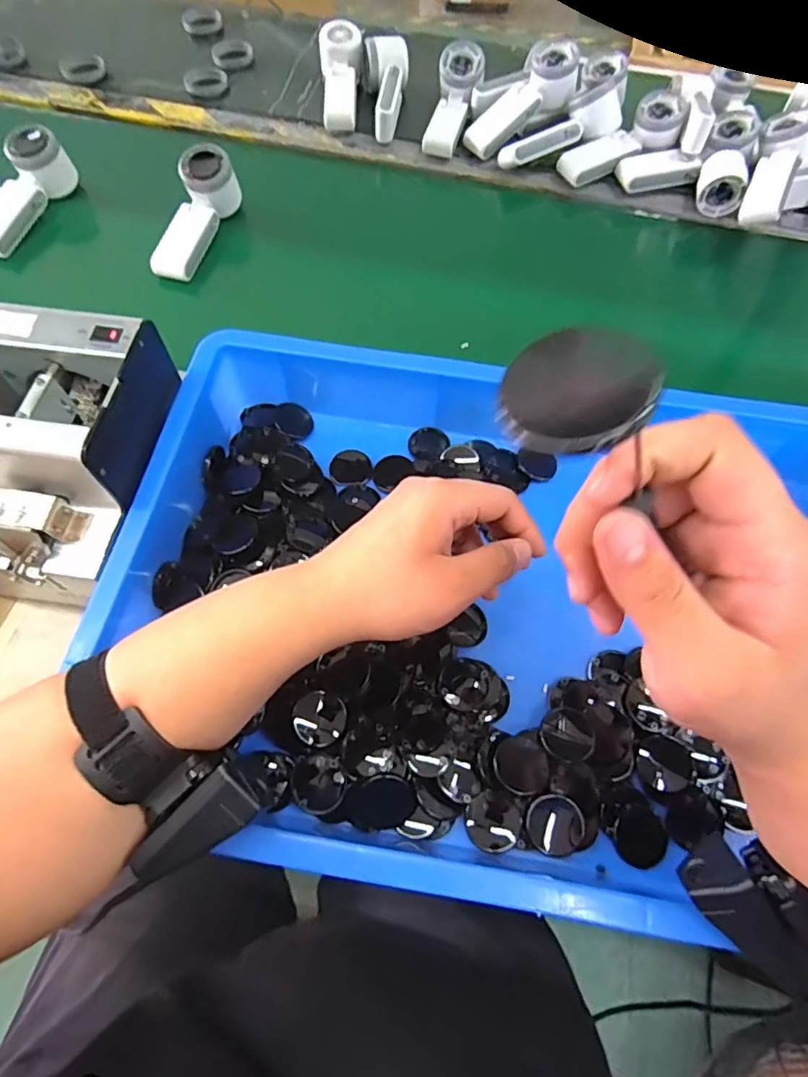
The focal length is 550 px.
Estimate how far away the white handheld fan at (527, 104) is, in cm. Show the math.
Endpoints: (577, 45), (480, 160)
Actual size: about 19.7 cm
Apparent size = sqrt((577 - 480)^2 + (160 - 45)^2) = 150 px
Distance = focal length * actual size / apparent size = 550 * 19.7 / 150 = 72.2 cm
